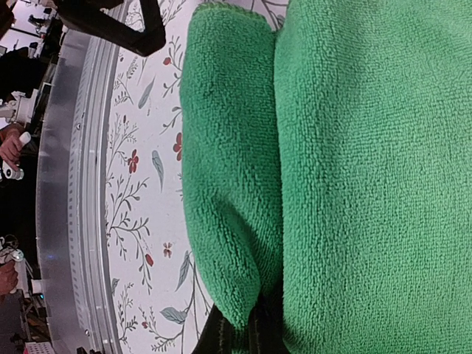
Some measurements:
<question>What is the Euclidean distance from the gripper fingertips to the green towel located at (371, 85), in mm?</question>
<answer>~96 millimeters</answer>
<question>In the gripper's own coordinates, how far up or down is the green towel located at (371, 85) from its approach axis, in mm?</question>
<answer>84 millimeters up</answer>
